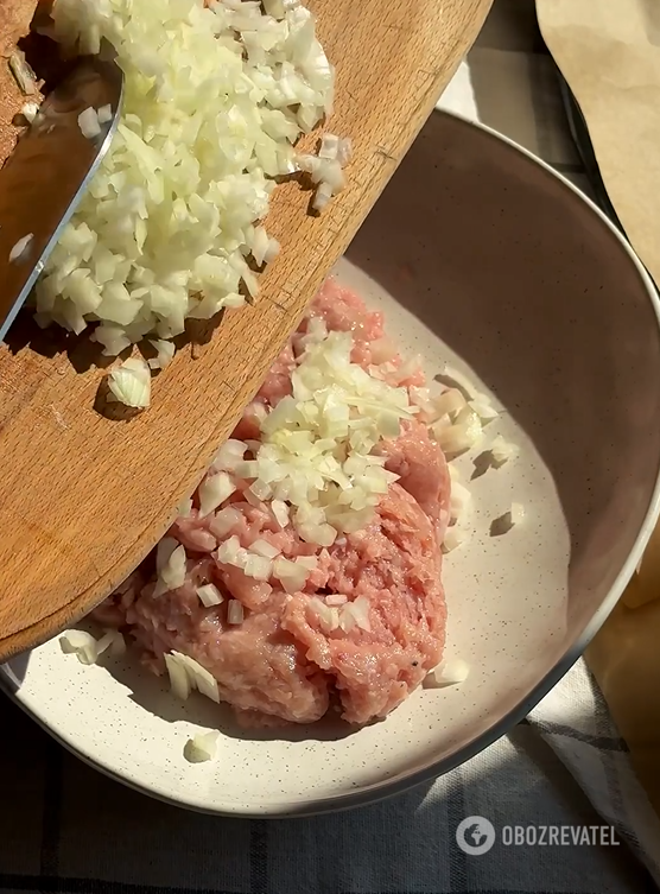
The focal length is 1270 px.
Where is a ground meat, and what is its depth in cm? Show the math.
Location: (353, 569)
Opposite edges: (239, 718), (413, 369)
Size in pixels = sqrt((413 - 239)^2 + (718 - 369)^2) = 390 px
Physical size: about 12.5 cm
Depth = focal length * physical size / size in pixels = 1270 * 12.5 / 390 = 40.7 cm
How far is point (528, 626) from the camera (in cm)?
42.8
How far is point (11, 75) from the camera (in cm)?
36.7
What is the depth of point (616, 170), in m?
0.53
